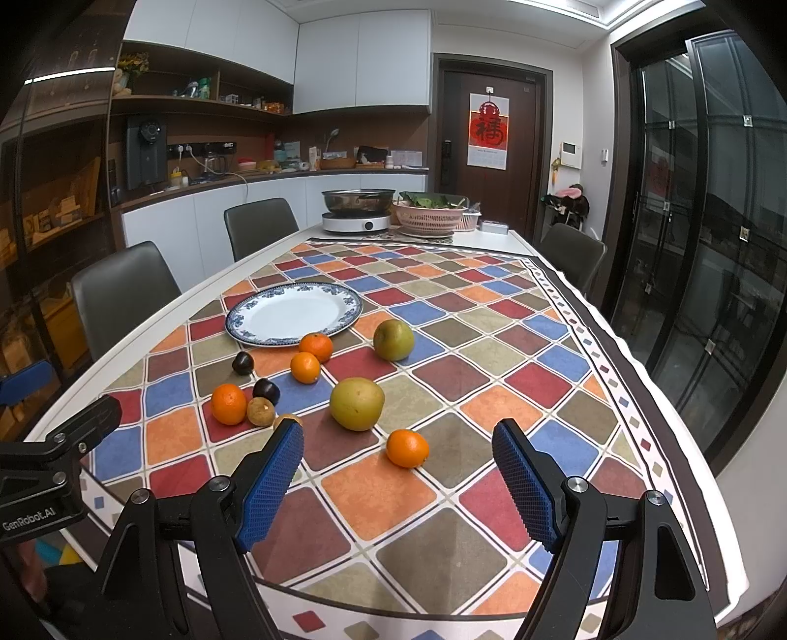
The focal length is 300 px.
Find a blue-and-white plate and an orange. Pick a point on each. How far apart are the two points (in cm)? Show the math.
Blue-and-white plate: at (277, 316), depth ≈ 44.8 cm
Orange: at (406, 447), depth ≈ 22.4 cm
Offset in the image plane ≈ 22.8 cm
Depth offset = 44.8 - 22.4 = 22.4 cm
Distance = √(offset in the image plane² + depth offset²) = √(22.8² + 22.4²) = 32.0 cm
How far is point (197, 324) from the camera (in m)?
0.429
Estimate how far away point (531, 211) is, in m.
2.210
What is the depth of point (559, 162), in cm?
184.7
